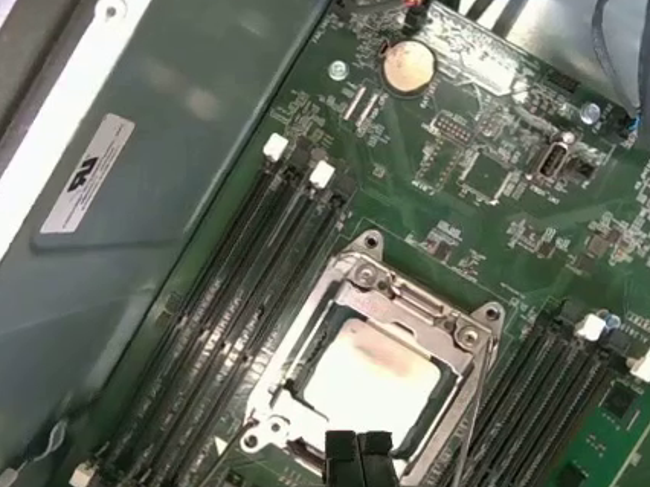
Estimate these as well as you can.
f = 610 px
What depth would a depth sensor at the camera report for the point at 612,6? Use meters. -> 0.249 m
Tell me how far into the scene the point at 61,396 sits, measured from the camera. Use meters. -> 0.222 m
What depth would a depth sensor at the camera report for the point at 41,118? Use meters. -> 0.095 m
The point at 395,440 — depth? Use meters. -> 0.235 m
The point at 322,353 is how far from the camera? Use meters. -> 0.237 m
Checking: how far is the point at 438,220 from my camera right now? Use meters. -> 0.241 m
From the camera, how far is the point at 87,344? Use meters. -> 0.214 m
